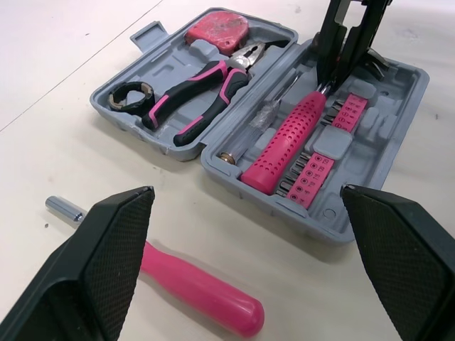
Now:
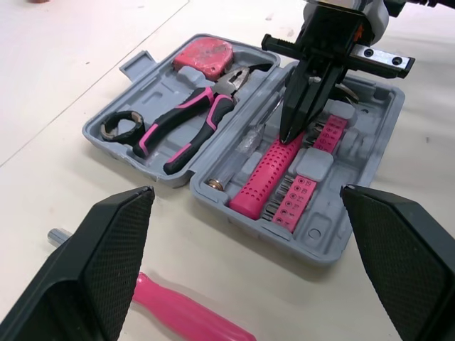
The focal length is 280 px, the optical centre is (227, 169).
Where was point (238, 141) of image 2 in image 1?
[252, 115]
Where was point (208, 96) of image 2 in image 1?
[222, 69]
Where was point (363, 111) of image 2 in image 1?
[383, 93]
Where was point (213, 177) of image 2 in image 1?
[225, 151]
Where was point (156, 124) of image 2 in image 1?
[167, 95]
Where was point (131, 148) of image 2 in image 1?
[140, 118]
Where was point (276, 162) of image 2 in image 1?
[290, 137]
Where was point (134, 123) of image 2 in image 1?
[143, 95]
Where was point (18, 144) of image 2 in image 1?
[22, 111]
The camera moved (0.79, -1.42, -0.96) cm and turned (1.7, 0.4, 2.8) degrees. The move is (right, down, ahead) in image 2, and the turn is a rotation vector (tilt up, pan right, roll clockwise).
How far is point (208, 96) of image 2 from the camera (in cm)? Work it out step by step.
Match in image 1: (222, 69)
Lens distortion: small
Without the rotation = (222, 69) rotated by (-1.7, -0.4, -2.8) degrees = (215, 79)
Disparity in y = 79 - 96 = -17 px
Pixels from centre = 79 - 169 = -90 px
Depth = (focal length * move down - pixels from centre * move ahead) / disparity = (280 * (-1.42) - (-90) * (-0.96)) / (-17) = (-397.6 - 86.4) / (-17) = -484 / (-17) = 28.5 cm
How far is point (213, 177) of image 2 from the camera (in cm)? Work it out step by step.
Match in image 1: (225, 151)
Lens distortion: small
Without the rotation = (225, 151) rotated by (-1.7, -0.4, -2.8) degrees = (222, 159)
Disparity in y = 159 - 177 = -18 px
Pixels from centre = 159 - 169 = -10 px
Depth = (focal length * move down - pixels from centre * move ahead) / disparity = (280 * (-1.42) - (-10) * (-0.96)) / (-18) = (-397.6 - 9.6) / (-18) = -407.2 / (-18) = 22.6 cm
